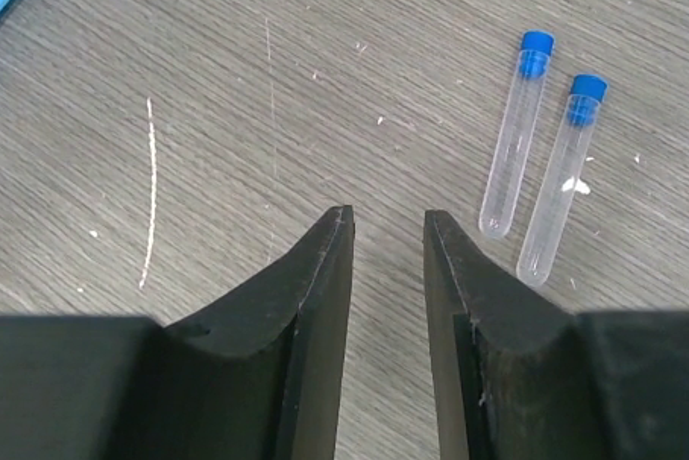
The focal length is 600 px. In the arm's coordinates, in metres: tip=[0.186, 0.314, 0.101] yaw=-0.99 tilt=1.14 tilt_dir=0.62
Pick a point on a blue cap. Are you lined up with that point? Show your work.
Blue cap: pixel (536, 44)
Where the gripper would land, going straight down: (410, 255)
Error right in the image: about 0.052 m
Error up in the image: about 0.082 m
Image right, in the arm's axes = (cos(yaw), sin(yaw)) = (cos(-0.99), sin(-0.99)) = (0.549, -0.836)
Image up, in the arm's axes = (-sin(yaw), cos(yaw)) = (0.836, 0.549)
Move = error right * image right + error up * image up = 0.052 * (0.549, -0.836) + 0.082 * (0.836, 0.549) = (0.097, 0.002) m
Target = tip + move = (0.186, 0.314) + (0.097, 0.002) = (0.283, 0.316) m
Distance to move = sqrt(0.097^2 + 0.002^2) = 0.097 m
Lined up (within 0.02 m)? 0.097 >= 0.02, so no
